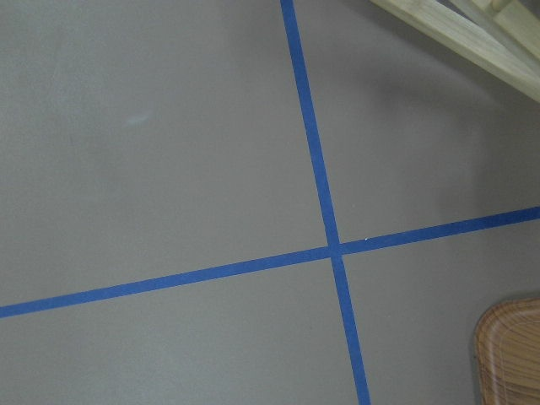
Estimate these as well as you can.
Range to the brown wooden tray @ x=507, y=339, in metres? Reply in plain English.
Along the camera's viewing axis, the brown wooden tray @ x=507, y=339 is 0.315 m out.
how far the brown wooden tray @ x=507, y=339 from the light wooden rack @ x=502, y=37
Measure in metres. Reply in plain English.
The brown wooden tray @ x=507, y=339 and the light wooden rack @ x=502, y=37 are 0.230 m apart.
